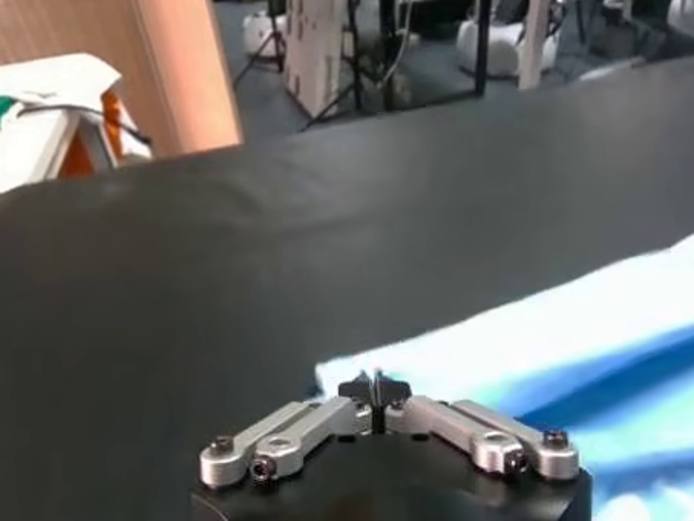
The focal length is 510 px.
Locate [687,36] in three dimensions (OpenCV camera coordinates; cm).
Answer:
(127.2, -83.8, 185.8)

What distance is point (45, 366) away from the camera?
0.330 meters

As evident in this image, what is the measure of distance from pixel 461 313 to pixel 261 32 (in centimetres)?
371.8

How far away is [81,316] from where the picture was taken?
1.202 feet

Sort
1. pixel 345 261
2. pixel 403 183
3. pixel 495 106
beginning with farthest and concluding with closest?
pixel 495 106 → pixel 403 183 → pixel 345 261

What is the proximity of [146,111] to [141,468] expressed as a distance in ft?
5.856

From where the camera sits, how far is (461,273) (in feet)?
1.198

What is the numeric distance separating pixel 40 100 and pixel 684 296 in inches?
33.35

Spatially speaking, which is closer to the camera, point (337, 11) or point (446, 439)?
point (446, 439)

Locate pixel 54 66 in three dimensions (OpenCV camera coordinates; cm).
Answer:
(-53.5, -35.3, 92.3)

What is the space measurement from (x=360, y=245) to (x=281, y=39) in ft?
10.500

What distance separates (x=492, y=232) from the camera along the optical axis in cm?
40.2

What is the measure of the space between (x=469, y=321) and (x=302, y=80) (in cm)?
276.0

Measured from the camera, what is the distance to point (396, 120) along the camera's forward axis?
1.922 ft

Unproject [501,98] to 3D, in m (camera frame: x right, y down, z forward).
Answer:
(0.187, -0.195, 0.605)

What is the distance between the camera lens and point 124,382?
31.4 cm

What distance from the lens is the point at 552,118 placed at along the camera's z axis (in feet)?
1.810

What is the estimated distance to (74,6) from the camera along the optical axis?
1534 millimetres

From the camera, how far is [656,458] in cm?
25.1

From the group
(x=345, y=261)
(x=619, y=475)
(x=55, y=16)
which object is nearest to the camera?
(x=619, y=475)

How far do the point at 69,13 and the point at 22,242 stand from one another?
1.418 metres

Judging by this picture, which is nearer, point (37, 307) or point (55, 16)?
point (37, 307)

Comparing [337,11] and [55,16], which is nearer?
[55,16]
